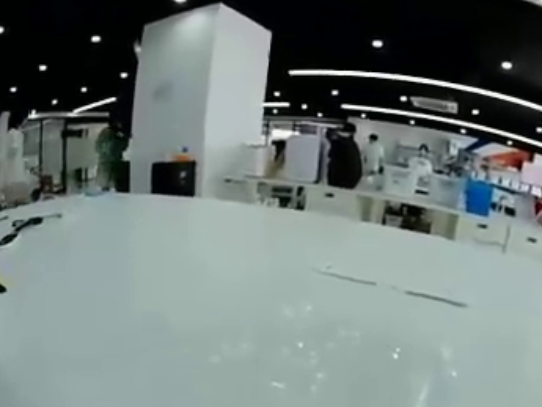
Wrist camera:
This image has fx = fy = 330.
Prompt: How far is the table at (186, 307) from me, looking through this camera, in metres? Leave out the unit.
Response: 0.431

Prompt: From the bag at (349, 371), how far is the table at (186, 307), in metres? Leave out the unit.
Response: 0.240

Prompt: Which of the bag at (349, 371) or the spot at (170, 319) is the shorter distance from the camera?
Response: bag at (349, 371)

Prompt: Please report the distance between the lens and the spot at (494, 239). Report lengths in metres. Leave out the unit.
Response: 1.993

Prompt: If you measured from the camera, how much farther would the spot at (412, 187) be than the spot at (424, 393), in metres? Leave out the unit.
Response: 2.006

